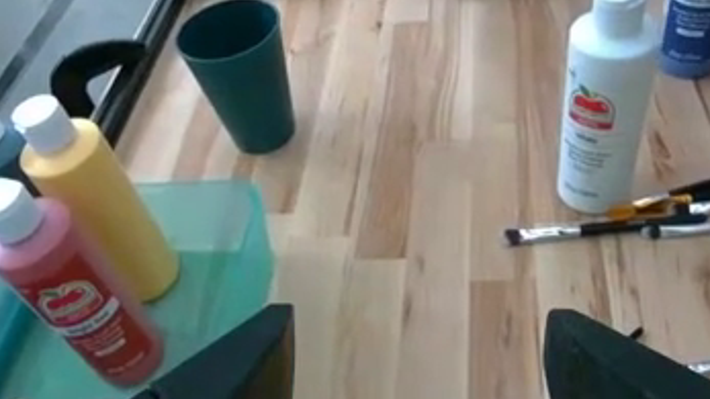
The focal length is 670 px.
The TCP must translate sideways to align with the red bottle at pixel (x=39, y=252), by seventeen centimetres left.
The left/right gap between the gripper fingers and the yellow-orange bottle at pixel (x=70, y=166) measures eighteen centimetres left.
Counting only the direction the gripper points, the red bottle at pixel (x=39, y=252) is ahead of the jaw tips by twenty-one centimetres.
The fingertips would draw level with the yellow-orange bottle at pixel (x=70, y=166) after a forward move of twenty-seven centimetres.
